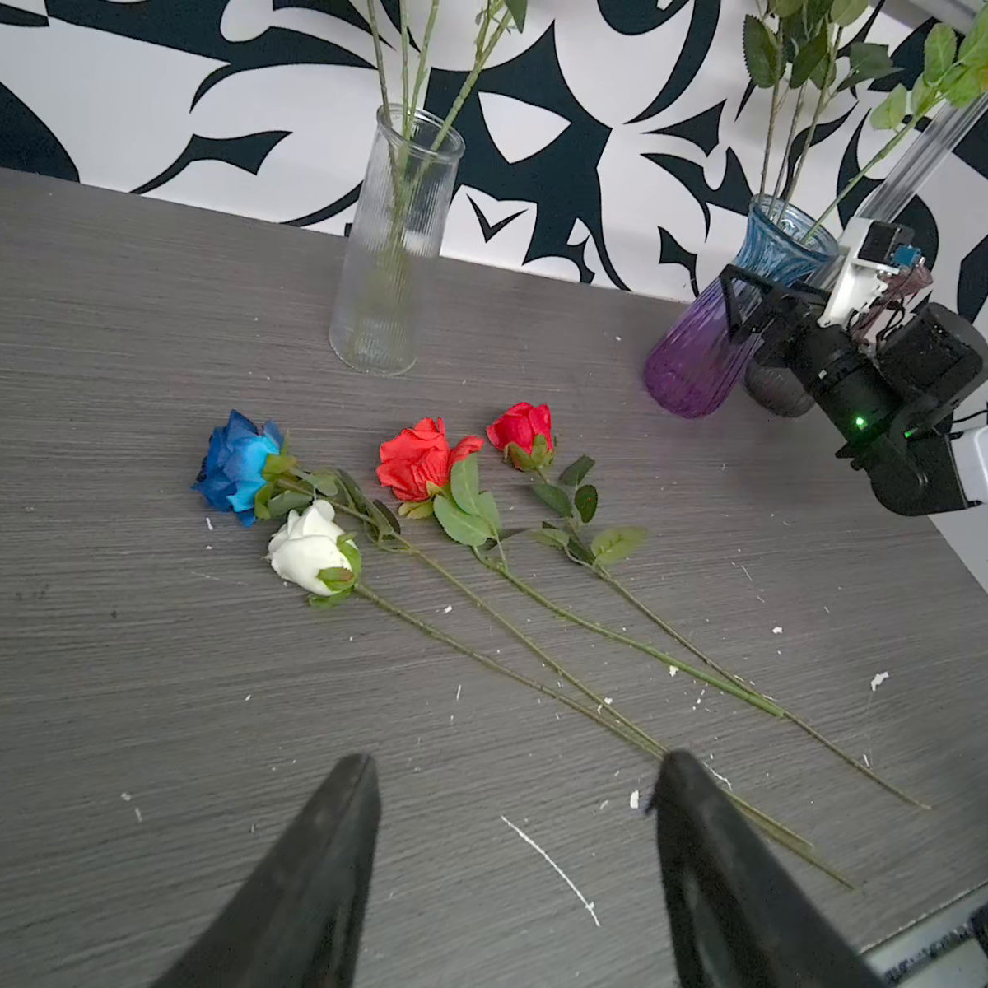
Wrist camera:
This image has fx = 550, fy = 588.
How big is the sideways gap from the hand to the white rose at x=302, y=550, and which way? A rough figure will do. Answer in a sentence.
Answer: Relative to the jaws, the side-to-side position of the white rose at x=302, y=550 is 13 cm left.
After going 20 cm forward, am I still short of the white rose at x=302, y=550?
Answer: Yes.
